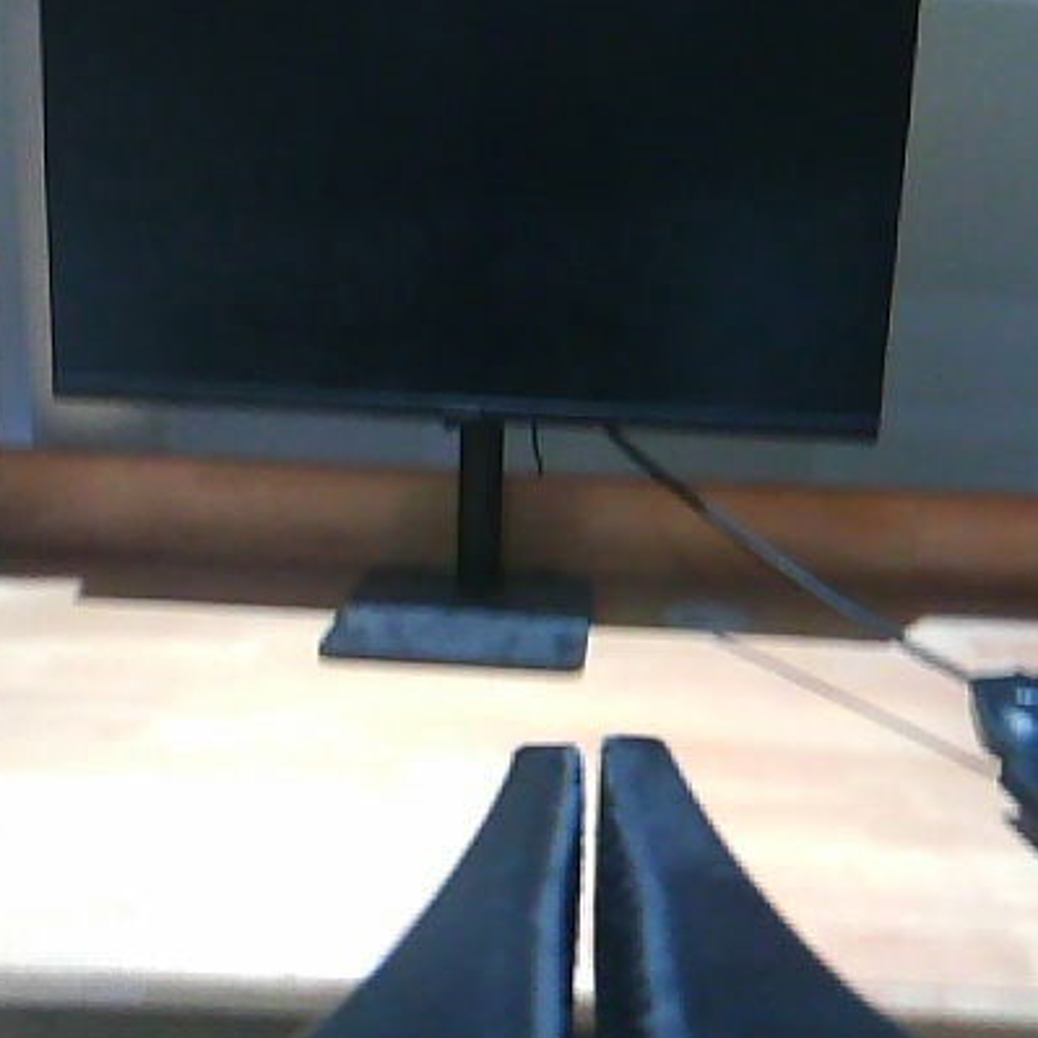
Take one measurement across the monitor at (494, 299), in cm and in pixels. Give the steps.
Actual span ≈ 53.8 cm
Edges: (50, 299), (891, 299)
Span in the image = 891 − 50 = 841 px
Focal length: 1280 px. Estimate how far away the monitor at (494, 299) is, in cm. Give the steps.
Depth = focal length × actual span / span in the image = 1280 × 53.8 / 841 = 81.9 cm
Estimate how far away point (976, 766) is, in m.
0.728
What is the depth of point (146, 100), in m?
0.797
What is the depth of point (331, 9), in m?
0.780
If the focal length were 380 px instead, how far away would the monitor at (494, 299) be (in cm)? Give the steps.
Depth = focal length × actual span / span in the image = 380 × 53.8 / 841 = 24.3 cm
